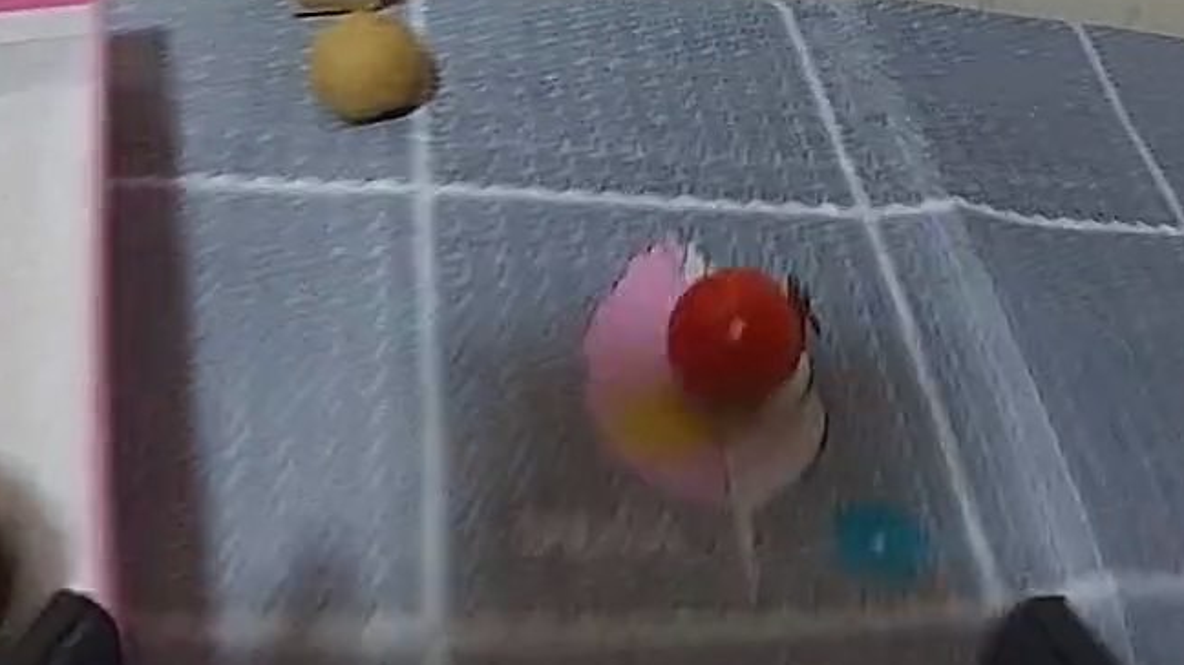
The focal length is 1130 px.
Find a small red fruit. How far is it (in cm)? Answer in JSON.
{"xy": [733, 333], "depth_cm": 20.8}
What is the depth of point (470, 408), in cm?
21.3
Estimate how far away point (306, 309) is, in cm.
22.4
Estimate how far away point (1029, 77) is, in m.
0.314
